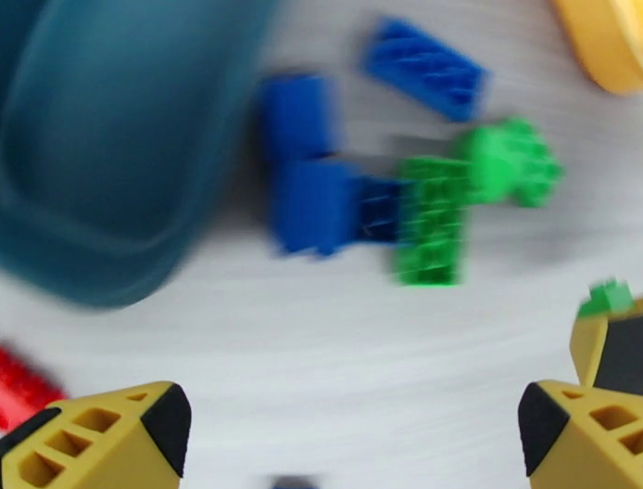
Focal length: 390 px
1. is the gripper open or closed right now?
the gripper is open.
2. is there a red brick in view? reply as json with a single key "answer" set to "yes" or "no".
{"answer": "yes"}
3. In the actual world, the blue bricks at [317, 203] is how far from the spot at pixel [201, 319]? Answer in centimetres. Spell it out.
Eight centimetres
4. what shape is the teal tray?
rectangular with rounded corners
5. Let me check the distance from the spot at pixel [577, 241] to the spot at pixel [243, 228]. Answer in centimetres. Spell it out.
Twenty-three centimetres
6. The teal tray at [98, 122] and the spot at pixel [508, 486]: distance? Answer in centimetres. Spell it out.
Thirty-eight centimetres
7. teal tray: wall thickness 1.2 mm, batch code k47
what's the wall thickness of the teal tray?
the teal tray's wall thickness is 1.2 mm.
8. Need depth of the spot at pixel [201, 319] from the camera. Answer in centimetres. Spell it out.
Nineteen centimetres
